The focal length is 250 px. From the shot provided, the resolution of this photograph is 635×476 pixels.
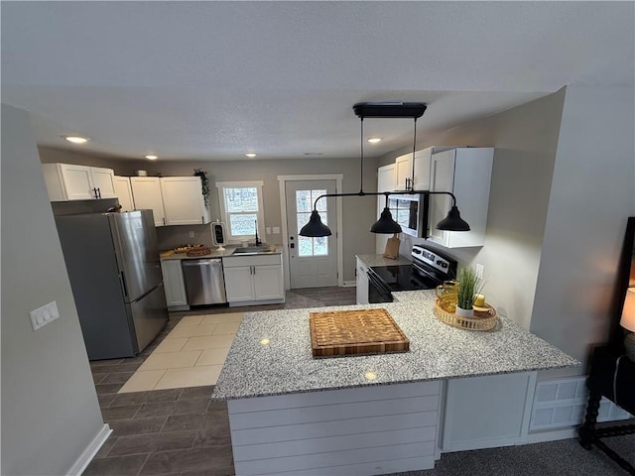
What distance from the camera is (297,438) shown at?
1.45m

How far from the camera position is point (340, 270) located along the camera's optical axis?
187 inches

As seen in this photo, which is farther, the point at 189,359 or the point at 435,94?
the point at 189,359

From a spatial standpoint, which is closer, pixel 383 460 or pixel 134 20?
pixel 134 20

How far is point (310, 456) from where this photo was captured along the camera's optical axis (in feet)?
4.88

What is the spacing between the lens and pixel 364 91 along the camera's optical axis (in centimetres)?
134

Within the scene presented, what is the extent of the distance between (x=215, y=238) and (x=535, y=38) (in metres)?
4.26

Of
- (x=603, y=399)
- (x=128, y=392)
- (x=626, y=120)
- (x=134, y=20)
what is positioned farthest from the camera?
(x=128, y=392)

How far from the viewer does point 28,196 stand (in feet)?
4.84

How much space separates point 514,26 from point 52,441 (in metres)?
3.18

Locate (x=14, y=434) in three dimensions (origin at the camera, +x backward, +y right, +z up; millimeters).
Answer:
(-1326, -1593, -1035)

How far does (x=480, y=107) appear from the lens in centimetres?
167

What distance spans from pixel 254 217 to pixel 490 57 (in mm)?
3837

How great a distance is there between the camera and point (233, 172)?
167 inches

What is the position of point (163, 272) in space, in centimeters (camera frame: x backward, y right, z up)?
(-381, -233, -52)

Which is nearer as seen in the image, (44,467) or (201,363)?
(44,467)

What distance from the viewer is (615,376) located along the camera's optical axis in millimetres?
1563

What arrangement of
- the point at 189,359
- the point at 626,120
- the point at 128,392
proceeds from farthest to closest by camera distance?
1. the point at 189,359
2. the point at 128,392
3. the point at 626,120

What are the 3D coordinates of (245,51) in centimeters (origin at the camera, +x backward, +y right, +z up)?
(-106, -30, 78)

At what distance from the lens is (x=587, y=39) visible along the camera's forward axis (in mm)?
1036

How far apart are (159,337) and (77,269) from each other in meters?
1.26

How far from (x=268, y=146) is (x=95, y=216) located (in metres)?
1.91

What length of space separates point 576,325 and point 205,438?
109 inches
